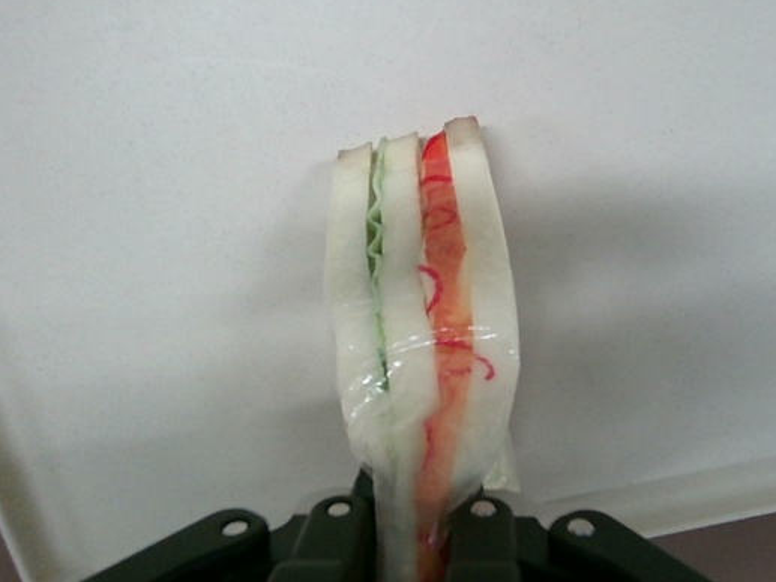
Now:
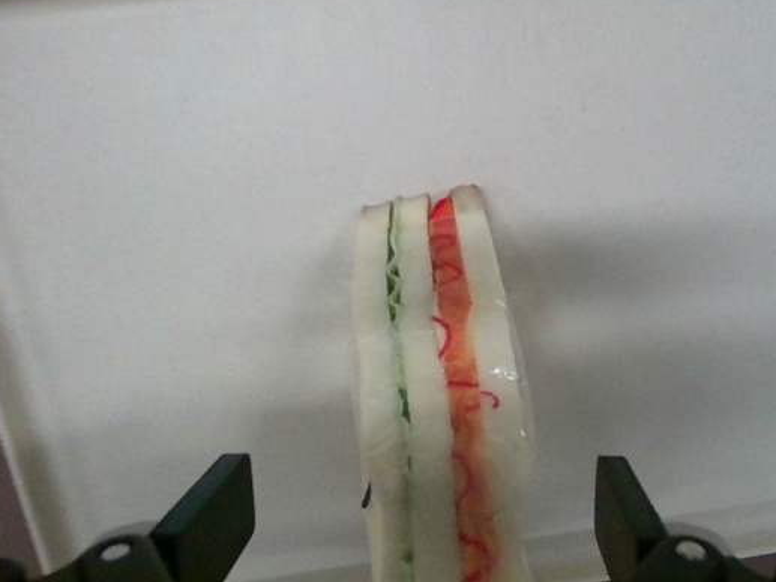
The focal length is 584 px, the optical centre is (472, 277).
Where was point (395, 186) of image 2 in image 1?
[374, 121]
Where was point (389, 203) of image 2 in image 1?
[369, 144]
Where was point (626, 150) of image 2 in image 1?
[629, 71]
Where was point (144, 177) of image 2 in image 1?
[90, 121]
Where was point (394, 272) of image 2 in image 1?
[375, 218]
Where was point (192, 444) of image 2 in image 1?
[166, 418]
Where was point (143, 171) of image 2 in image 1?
[87, 115]
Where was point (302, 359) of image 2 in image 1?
[280, 319]
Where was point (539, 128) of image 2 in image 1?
[531, 48]
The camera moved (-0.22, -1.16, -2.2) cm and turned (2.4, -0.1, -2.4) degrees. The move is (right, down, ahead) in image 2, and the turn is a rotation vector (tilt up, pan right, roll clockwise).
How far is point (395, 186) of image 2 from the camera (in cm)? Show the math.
Same point in image 1: (374, 121)
Lens distortion: small
Corrected for the turn = (374, 121) rotated by (-2.4, 0.1, 2.4) degrees = (382, 143)
Disparity in y = 143 − 186 = -43 px
Pixels from centre = 143 − 277 = -134 px
Depth = (focal length × move down − pixels from centre × move ahead) ÷ disparity = (584 × (-1.16) − (-134) × (-2.2)) ÷ (-43) = (-677.44 − 294.8) ÷ (-43) = -972.24 ÷ (-43) = 22.6 cm
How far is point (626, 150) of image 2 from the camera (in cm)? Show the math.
Same point in image 1: (629, 71)
Lens distortion: small
Corrected for the turn = (629, 71) rotated by (-2.4, 0.1, 2.4) degrees = (636, 105)
Disparity in y = 105 − 150 = -45 px
Pixels from centre = 105 − 277 = -172 px
Depth = (focal length × move down − pixels from centre × move ahead) ÷ disparity = (584 × (-1.16) − (-172) × (-2.2)) ÷ (-45) = (-677.44 − 378.4) ÷ (-45) = -1055.84 ÷ (-45) = 23.5 cm
